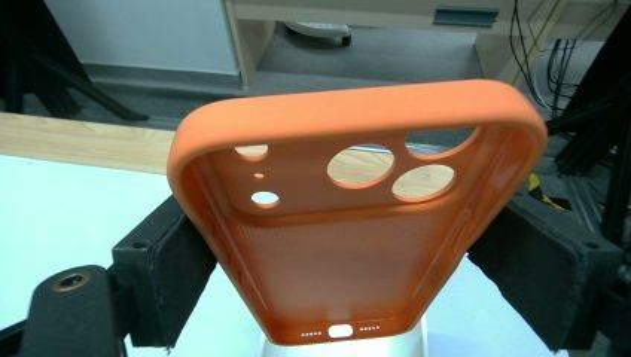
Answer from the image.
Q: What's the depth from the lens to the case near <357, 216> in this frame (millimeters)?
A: 85 mm
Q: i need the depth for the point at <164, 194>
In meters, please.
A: 0.378 m
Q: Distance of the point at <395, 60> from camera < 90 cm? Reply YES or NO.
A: NO
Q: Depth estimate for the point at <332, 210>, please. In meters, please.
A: 0.084 m
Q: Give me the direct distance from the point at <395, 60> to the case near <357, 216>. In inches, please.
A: 68.9 in
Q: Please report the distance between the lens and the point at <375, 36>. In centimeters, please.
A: 182.7 cm
